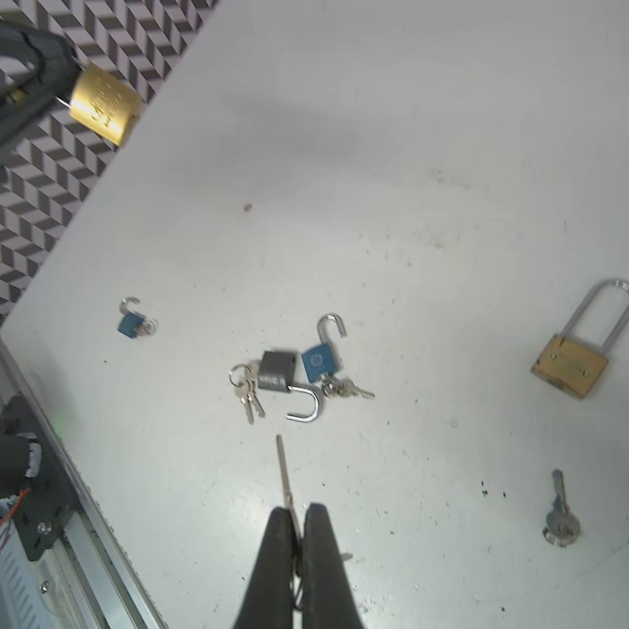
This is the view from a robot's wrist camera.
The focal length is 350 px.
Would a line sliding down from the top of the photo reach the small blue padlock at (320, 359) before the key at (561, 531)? yes
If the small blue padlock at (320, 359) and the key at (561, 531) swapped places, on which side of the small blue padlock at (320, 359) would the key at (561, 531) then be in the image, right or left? left
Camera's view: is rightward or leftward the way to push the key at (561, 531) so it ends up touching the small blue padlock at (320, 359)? leftward
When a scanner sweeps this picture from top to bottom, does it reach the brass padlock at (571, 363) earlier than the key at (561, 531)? yes
